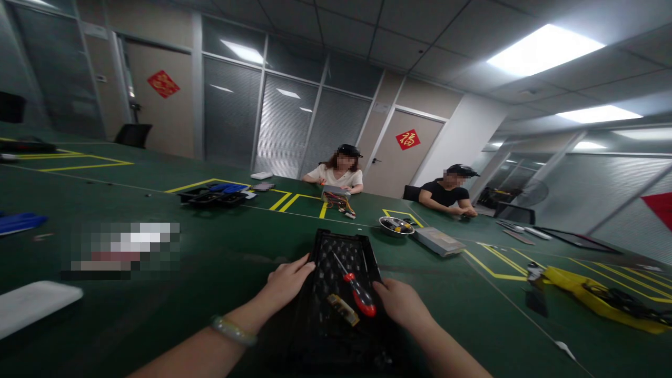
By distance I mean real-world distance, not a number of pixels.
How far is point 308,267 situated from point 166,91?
508.9cm

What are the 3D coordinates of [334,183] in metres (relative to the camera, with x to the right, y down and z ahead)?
(-0.003, -0.067, 1.479)

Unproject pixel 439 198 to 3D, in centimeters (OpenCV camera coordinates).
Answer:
(110.7, 13.2, 164.9)

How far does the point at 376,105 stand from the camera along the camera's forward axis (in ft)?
8.941

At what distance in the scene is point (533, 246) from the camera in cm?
91.3

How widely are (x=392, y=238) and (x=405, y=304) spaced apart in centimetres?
39.7

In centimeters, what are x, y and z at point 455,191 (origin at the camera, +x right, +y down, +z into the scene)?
(118.6, 2.9, 150.7)

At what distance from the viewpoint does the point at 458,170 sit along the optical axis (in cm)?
133.6

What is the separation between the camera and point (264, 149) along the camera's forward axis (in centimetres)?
408.9

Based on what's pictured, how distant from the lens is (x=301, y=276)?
31.7 cm

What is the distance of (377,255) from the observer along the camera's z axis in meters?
0.531

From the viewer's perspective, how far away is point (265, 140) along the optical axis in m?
3.930

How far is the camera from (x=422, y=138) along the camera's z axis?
9.765 ft

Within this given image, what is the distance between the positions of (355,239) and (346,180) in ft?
3.089

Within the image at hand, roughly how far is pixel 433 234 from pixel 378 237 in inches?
10.86

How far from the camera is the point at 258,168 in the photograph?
12.843 ft
